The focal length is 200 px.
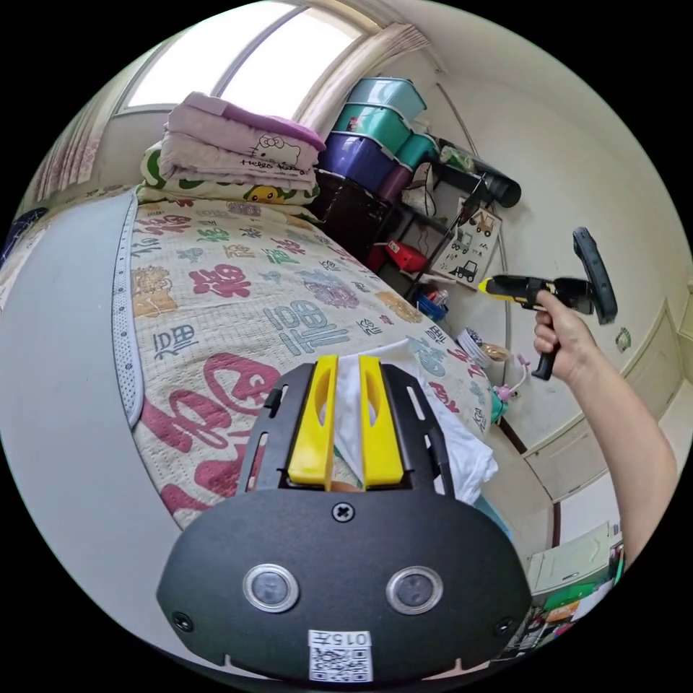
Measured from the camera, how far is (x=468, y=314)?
1.624m

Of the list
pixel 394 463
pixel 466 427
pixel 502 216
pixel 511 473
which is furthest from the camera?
pixel 511 473

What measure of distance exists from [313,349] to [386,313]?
1.180 ft

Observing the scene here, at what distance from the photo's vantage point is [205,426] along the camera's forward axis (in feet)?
0.676

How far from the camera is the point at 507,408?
1.367 meters

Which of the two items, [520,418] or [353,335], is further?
[520,418]

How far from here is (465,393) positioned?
1.799 feet

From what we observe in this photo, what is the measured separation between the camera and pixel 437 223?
1.336m

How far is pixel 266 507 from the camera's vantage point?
0.147 ft

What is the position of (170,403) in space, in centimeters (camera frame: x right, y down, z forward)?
(-22.6, 6.5, 19.3)

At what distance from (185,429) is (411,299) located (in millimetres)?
1678

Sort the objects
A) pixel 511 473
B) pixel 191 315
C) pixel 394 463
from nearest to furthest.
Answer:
pixel 394 463
pixel 191 315
pixel 511 473

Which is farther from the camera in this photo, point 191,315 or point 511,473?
point 511,473

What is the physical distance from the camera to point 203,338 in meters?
0.279

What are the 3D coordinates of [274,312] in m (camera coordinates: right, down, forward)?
(-0.154, -0.085, 0.403)

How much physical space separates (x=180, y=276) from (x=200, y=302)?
104mm

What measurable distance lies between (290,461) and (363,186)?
1.709 m

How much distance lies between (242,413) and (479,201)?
5.769ft

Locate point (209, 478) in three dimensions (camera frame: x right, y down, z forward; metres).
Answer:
(-0.156, 0.141, 0.170)

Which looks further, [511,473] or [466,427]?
[511,473]

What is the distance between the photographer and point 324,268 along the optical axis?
675 mm

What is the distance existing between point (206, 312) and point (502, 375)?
2040mm

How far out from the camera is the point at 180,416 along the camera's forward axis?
192mm
